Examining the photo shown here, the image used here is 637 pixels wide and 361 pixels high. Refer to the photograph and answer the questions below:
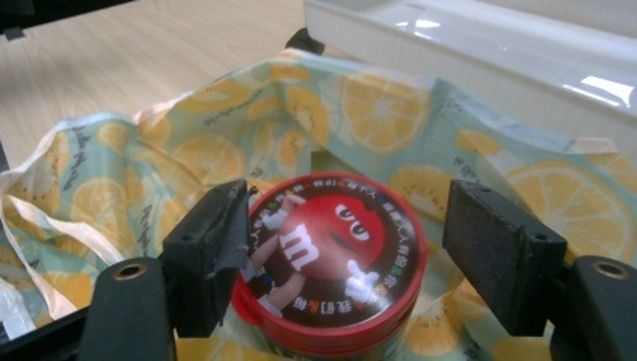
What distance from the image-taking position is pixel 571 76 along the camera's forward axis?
10.17 inches

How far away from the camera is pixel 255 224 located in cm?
10.5

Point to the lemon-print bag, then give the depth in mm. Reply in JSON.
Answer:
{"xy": [391, 112], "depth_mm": 171}

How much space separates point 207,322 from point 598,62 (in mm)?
347

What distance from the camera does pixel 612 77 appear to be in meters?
0.255

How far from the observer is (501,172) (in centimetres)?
14.5

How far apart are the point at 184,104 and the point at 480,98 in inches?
7.34

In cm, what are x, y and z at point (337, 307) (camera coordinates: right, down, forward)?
(0.6, 3.7, 9.5)

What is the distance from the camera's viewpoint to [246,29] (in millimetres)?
436

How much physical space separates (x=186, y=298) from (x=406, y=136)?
0.138 m

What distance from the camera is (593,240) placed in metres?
0.120

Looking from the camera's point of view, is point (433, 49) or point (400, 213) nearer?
point (400, 213)

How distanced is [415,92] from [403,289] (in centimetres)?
10.4

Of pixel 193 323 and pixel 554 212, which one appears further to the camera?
pixel 554 212

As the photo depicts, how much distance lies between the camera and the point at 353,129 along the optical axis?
0.611 feet

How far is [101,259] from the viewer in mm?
145

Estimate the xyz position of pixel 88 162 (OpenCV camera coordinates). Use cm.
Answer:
(-11.8, -0.9, 16.7)

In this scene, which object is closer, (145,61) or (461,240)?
(461,240)

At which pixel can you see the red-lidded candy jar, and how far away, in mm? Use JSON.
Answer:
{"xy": [331, 263], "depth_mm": 103}
